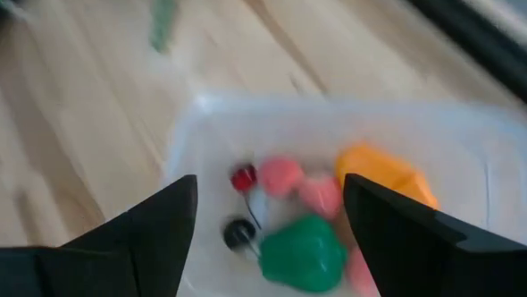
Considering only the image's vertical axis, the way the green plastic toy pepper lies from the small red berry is down.
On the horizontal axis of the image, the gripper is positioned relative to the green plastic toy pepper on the left.
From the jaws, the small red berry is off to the left as seen in the photo.
